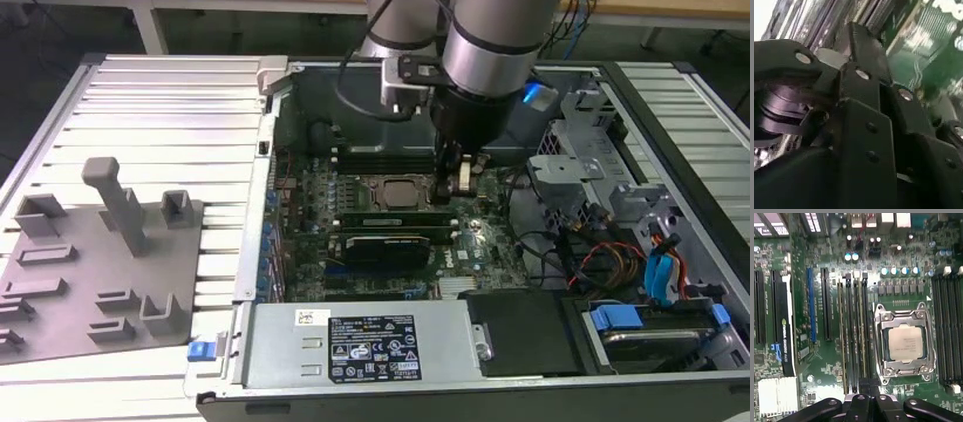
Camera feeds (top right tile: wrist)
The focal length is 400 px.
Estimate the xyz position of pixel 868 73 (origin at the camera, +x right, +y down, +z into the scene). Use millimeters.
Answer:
(3, -10, 133)

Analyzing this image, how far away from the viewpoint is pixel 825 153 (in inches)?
3.52

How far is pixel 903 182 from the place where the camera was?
0.096m

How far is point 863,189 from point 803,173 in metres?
0.014

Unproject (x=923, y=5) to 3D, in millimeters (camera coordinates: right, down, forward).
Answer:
(34, -52, 206)

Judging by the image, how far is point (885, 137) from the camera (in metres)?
0.094

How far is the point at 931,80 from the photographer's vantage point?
233 mm

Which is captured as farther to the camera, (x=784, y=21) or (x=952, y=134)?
(x=784, y=21)

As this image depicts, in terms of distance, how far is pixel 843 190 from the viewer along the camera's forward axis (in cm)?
7.2

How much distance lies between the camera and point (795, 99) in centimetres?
11.2

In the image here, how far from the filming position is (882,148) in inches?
3.53

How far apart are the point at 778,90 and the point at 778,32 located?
11.2 cm

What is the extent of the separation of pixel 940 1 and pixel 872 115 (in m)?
0.125

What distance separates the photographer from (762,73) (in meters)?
0.099

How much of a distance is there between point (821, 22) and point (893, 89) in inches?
3.63

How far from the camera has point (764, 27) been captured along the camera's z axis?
0.208m

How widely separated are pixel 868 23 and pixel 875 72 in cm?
7.1

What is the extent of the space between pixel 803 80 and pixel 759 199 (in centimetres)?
4.9

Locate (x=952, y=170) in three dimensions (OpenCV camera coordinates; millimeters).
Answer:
(22, 15, 96)
